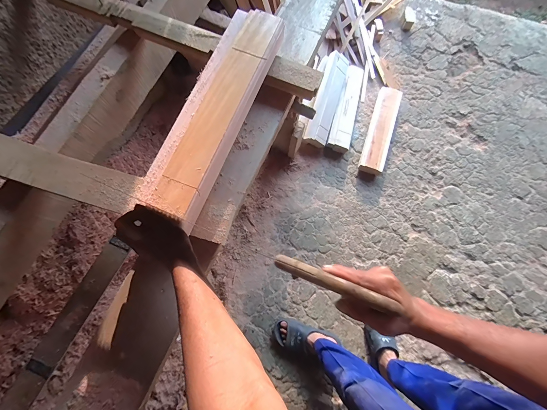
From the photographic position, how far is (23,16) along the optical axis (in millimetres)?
654

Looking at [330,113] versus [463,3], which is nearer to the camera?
[330,113]

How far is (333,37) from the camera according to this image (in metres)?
1.401

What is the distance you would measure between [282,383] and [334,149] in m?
1.061

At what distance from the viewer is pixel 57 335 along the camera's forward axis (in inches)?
21.75

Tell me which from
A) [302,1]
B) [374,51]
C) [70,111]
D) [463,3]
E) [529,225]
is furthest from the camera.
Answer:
[463,3]

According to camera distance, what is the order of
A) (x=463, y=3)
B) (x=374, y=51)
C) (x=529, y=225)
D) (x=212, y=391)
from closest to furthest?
(x=212, y=391)
(x=529, y=225)
(x=374, y=51)
(x=463, y=3)

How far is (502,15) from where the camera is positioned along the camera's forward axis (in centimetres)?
164.4

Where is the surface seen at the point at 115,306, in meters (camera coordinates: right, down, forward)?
(-0.303, 0.193, 0.483)

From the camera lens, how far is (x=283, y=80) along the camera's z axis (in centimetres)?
57.4

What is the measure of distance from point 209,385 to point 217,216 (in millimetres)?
295

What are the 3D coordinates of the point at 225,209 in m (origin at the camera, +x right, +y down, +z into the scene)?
(-0.095, 0.009, 0.506)

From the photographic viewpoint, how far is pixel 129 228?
40.2 cm

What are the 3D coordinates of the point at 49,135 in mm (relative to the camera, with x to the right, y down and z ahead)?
(-496, -155, 554)

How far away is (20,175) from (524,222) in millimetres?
1860

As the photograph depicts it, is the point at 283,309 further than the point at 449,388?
Yes

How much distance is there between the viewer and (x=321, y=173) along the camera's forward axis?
51.54 inches

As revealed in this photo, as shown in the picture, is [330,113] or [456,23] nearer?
[330,113]

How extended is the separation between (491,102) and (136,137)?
187.6 centimetres

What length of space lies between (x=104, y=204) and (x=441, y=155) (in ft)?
4.896

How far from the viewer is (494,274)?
1.192 m

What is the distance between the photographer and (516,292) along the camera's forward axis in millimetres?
1170

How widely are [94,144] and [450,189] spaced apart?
1486mm
